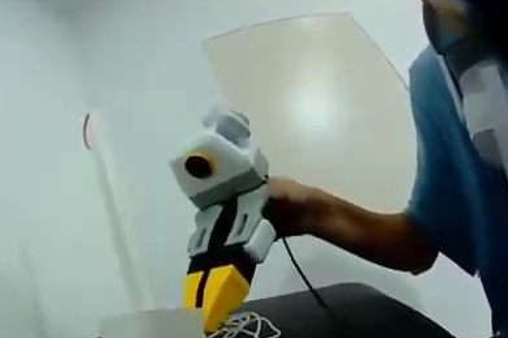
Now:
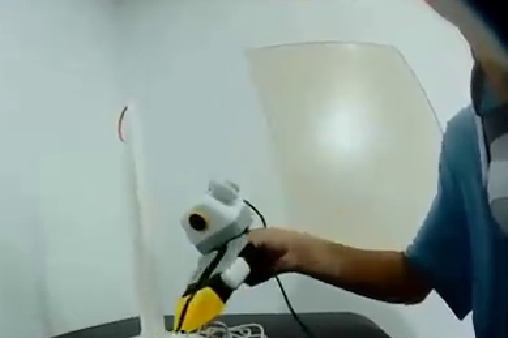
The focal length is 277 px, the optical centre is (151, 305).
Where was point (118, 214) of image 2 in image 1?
[100, 224]
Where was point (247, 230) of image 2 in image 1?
moved
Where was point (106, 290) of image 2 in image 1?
[100, 301]
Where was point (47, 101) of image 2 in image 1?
[12, 122]
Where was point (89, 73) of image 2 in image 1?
[50, 89]
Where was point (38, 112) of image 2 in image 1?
[5, 135]
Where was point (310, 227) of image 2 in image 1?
hidden
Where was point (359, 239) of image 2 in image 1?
hidden
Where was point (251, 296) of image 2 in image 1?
hidden
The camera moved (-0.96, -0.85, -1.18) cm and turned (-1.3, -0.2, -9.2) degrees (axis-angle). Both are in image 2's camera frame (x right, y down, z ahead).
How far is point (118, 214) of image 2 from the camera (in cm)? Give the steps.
Match in image 1: (100, 224)
Lens distortion: small
Without the rotation = (100, 224) rotated by (1.3, 0.2, 9.2) degrees = (115, 210)
Shift in y = 210 - 214 = -4 px, too small to triangulate
Depth ≈ 87.2 cm
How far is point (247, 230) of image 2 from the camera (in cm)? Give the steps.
Match in image 1: it moved, so can't triangulate
Depth ≈ 30.6 cm
